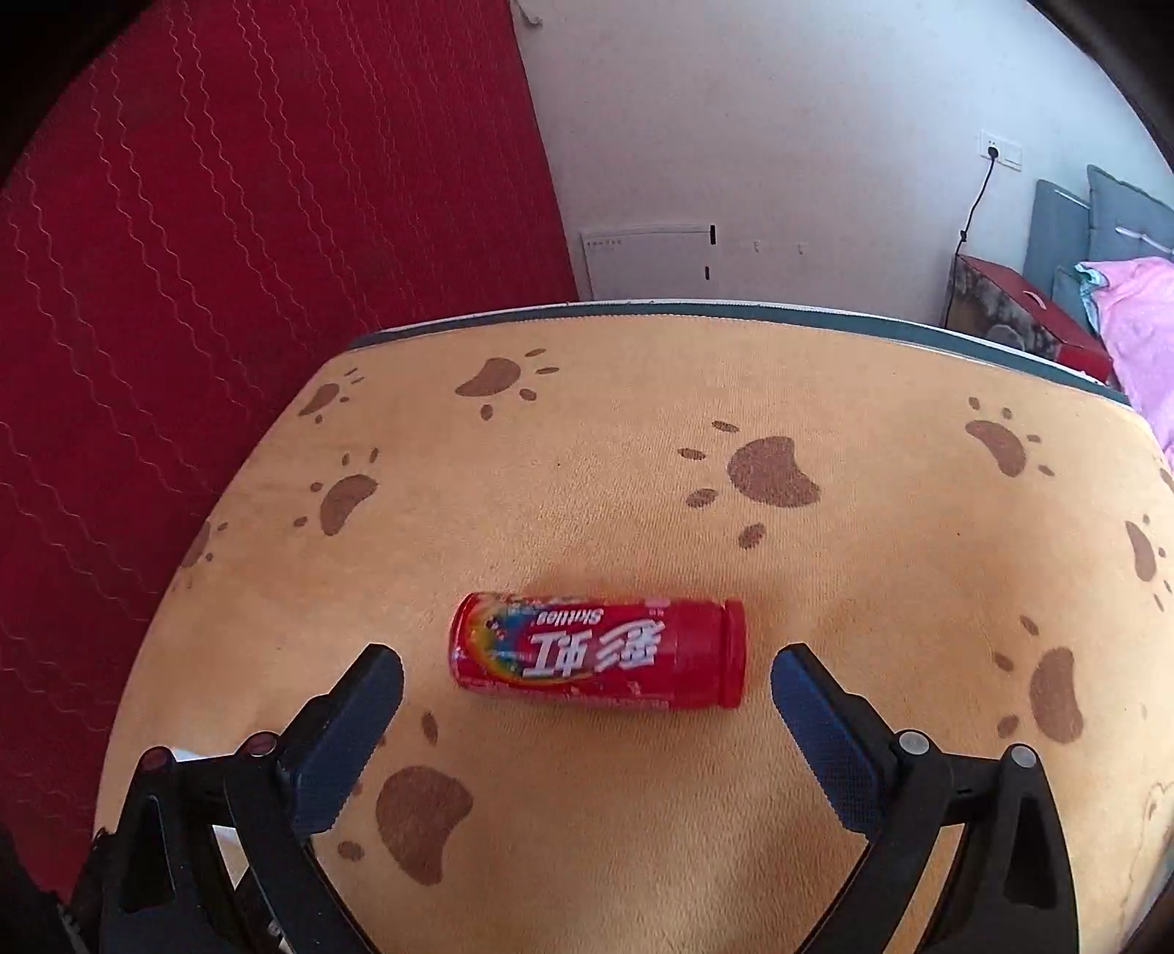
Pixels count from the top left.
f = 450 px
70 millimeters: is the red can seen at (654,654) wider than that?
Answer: no
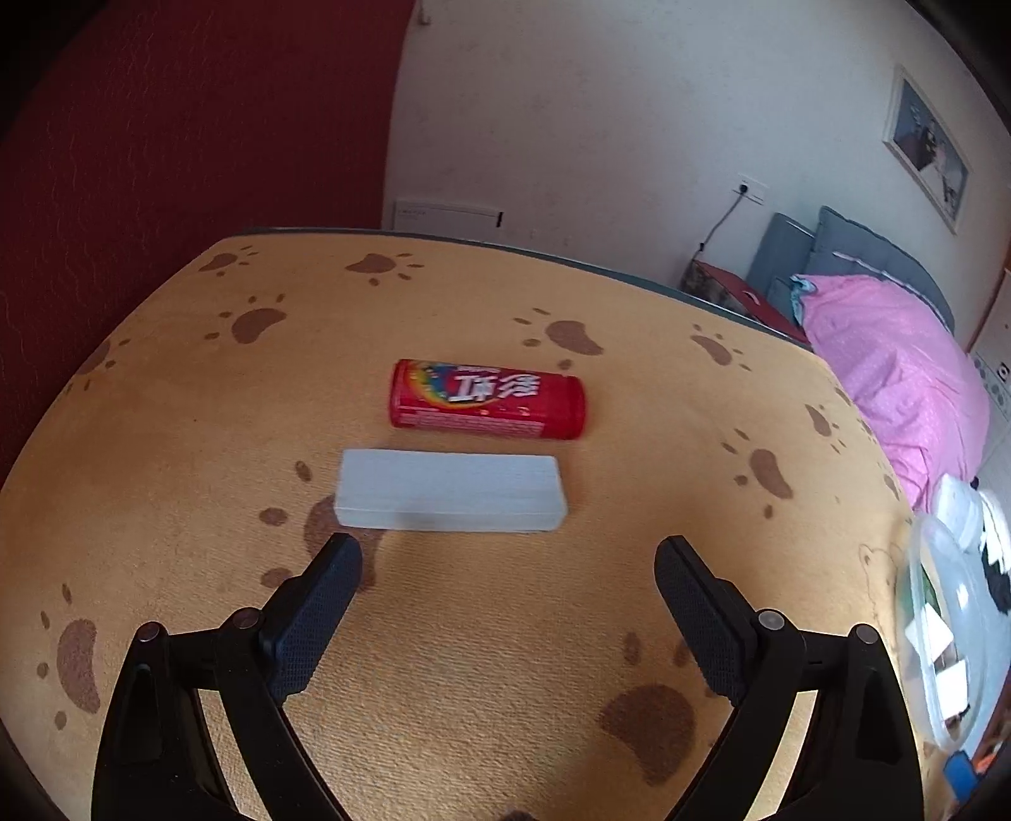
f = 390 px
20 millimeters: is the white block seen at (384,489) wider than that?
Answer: yes
